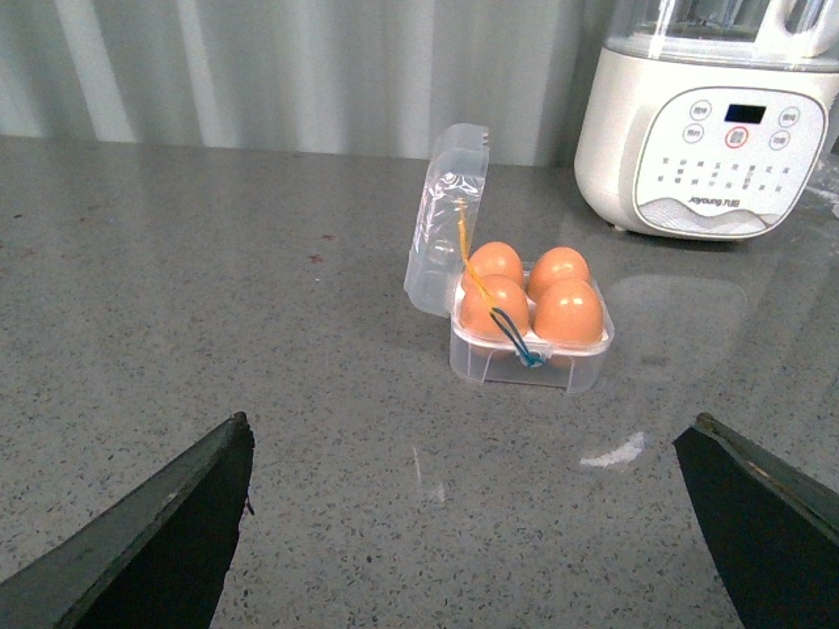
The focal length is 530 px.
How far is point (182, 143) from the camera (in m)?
0.742
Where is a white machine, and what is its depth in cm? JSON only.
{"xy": [703, 136], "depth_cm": 44.5}
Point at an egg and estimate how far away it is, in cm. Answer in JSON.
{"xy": [560, 262], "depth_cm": 34.0}
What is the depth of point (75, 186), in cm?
59.3
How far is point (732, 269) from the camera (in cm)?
48.6
